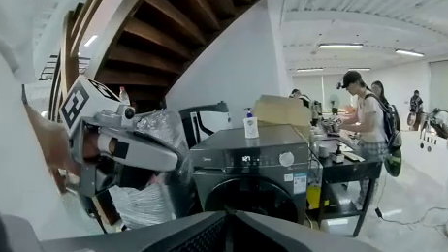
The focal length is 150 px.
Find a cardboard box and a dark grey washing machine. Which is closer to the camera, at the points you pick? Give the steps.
Cardboard box: pixel (271, 109), depth: about 145.6 cm
Dark grey washing machine: pixel (262, 174), depth: about 67.4 cm
Depths: 67.4 < 145.6
Closer to the camera: dark grey washing machine
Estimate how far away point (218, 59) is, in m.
1.937
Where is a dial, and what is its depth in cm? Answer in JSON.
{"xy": [285, 159], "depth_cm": 62.0}
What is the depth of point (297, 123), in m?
1.296
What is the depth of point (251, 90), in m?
2.006
